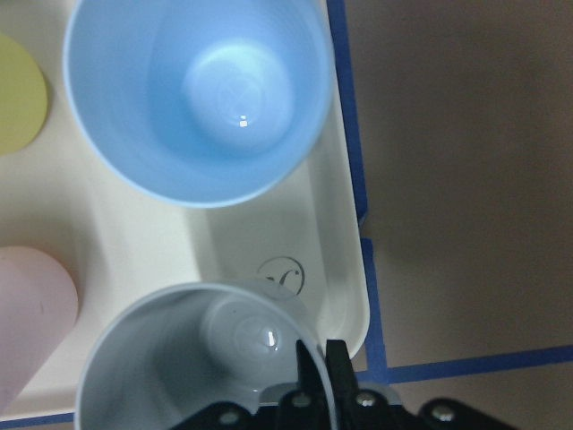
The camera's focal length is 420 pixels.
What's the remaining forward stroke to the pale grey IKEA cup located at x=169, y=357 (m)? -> The forward offset of the pale grey IKEA cup located at x=169, y=357 from the gripper's fingertips along the tool axis is 0.018m.
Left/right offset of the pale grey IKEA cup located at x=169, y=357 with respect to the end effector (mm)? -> The lateral shift required before the jaws line up with the pale grey IKEA cup located at x=169, y=357 is 64mm to the left.
